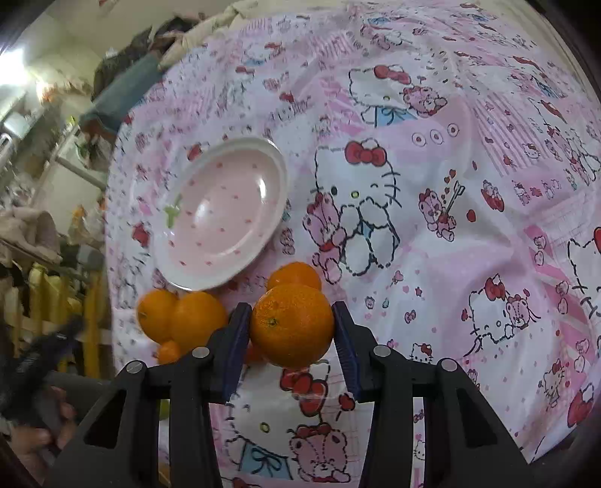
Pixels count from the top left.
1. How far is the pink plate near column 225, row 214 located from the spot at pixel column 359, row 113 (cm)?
Approx. 20.0 cm.
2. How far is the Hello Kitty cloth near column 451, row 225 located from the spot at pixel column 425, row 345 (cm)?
Approx. 10.1 cm.
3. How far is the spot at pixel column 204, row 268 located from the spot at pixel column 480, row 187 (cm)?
Approx. 29.3 cm.
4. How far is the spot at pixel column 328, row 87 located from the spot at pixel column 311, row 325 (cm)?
Approx. 31.7 cm.
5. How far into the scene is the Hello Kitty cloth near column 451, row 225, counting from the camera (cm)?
Approx. 16.2 cm.
